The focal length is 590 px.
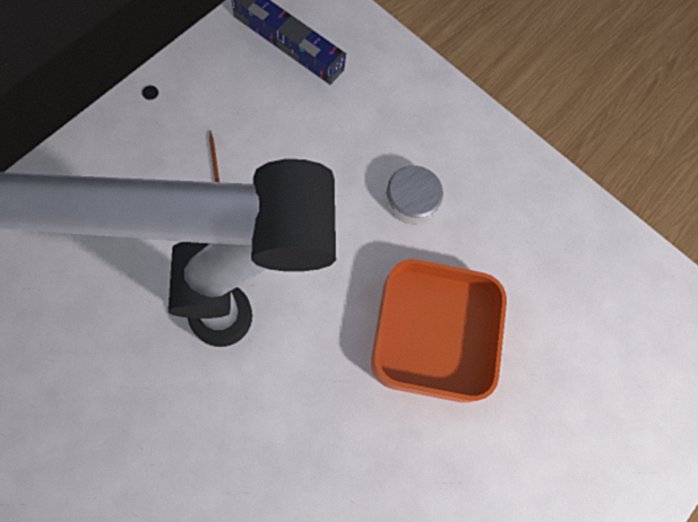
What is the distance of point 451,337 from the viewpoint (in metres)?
0.845

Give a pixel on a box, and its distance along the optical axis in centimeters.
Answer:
(289, 34), 92.1 centimeters

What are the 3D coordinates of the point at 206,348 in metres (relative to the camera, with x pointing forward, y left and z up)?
(0.813, 0.197, -0.121)

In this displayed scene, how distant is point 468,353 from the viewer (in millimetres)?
841

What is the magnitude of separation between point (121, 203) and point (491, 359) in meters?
0.549

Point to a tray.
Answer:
(439, 331)

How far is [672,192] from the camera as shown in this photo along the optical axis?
6.446ft

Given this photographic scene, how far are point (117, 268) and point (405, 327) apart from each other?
0.420 metres

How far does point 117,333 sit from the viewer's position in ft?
2.651

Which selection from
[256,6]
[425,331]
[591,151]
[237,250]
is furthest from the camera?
[591,151]

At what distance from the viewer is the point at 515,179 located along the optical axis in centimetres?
93.3

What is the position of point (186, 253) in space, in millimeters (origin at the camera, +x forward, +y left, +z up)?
(616, 171, 8)

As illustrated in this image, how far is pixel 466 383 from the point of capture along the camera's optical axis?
2.715 feet

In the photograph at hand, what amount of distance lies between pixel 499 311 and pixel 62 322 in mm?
606

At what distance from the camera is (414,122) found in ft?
3.106

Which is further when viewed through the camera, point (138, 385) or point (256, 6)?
point (256, 6)

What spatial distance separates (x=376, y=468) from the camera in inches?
30.97

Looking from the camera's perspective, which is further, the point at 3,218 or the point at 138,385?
the point at 138,385

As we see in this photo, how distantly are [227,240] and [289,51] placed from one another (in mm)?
581

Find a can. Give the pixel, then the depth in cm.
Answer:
[413, 194], 87.0 cm
